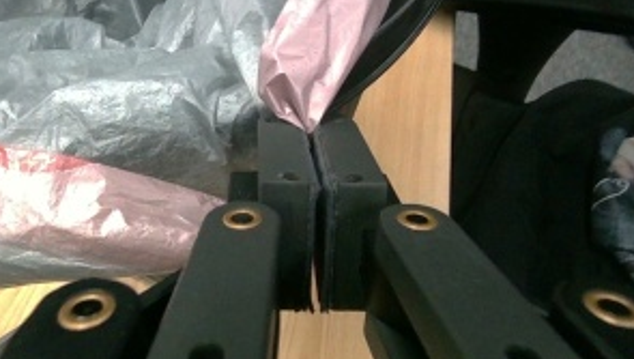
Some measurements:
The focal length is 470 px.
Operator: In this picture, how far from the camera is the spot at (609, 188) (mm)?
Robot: around 353 millimetres
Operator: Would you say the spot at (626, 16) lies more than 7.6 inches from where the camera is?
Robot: yes
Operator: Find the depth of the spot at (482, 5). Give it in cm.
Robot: around 43 centimetres
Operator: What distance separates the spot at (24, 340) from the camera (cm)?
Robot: around 5 centimetres
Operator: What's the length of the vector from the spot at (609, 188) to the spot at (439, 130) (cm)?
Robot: around 13 centimetres
